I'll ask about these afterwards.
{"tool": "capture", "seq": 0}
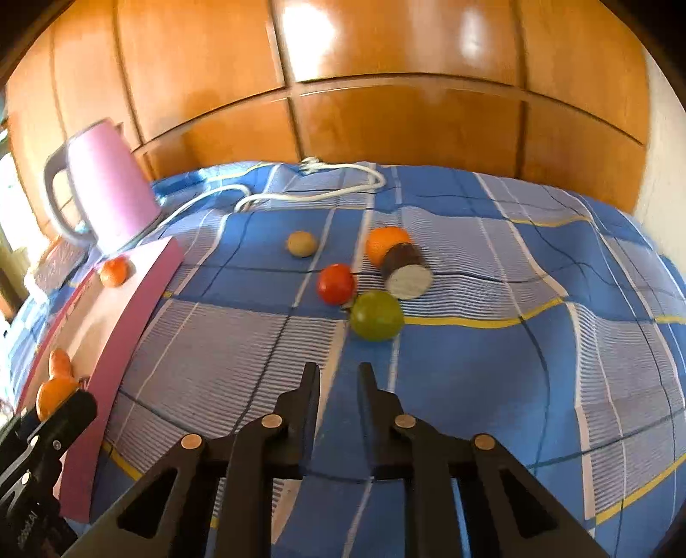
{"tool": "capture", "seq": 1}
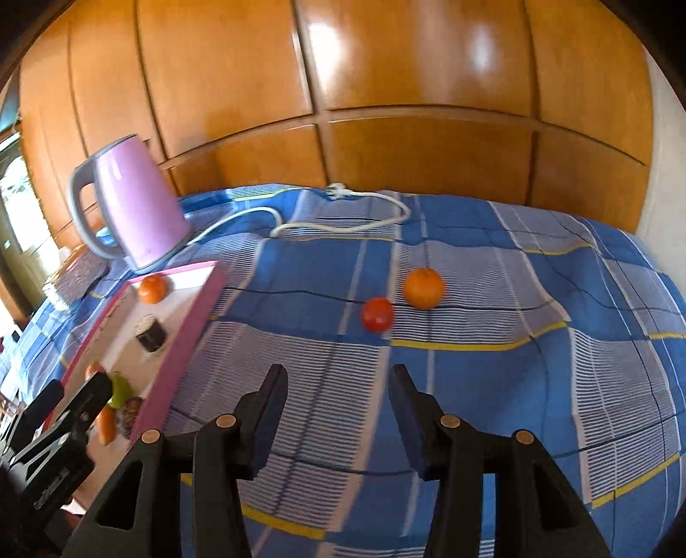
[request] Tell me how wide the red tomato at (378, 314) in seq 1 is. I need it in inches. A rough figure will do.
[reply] 1in
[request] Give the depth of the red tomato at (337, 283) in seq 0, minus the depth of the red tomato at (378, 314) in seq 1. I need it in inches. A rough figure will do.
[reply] -1in
